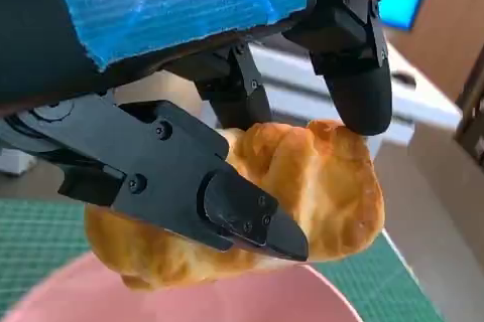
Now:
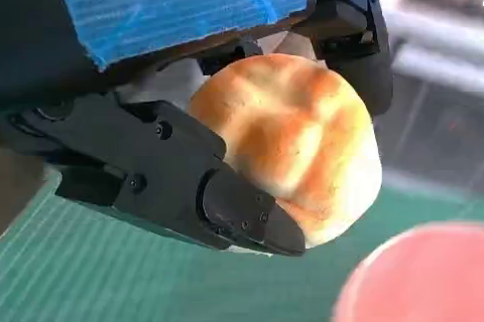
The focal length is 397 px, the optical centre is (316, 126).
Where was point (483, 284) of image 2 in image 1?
[219, 284]
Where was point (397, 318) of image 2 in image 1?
out of view
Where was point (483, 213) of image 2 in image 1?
hidden
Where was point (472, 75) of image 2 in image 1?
[296, 107]
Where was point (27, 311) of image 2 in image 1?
out of view
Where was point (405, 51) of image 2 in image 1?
hidden
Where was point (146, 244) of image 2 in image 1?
out of view
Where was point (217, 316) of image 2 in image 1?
out of view
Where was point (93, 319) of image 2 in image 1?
out of view
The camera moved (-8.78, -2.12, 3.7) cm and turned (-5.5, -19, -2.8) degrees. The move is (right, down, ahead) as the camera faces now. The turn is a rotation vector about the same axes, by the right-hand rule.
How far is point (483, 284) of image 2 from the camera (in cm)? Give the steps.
Match in image 1: (219, 284)
Lens distortion: small
With the camera's turn undone = (219, 284) rotated by (5.5, 19, 2.8) degrees = (347, 236)
Disparity in x = 347 − 483 = -136 px
Pixels from centre = 347 − 316 = 31 px
Depth = (focal length × move right − pixels from centre × move ahead) / disparity = (397 × (-8.78) − 31 × 3.7) / (-136) = (-3485.66 − 114.7) / (-136) = -3600.36 / (-136) = 26.5 cm
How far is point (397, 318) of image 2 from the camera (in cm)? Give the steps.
Match in image 1: out of view, so can't triangulate
Depth ≈ 24.8 cm
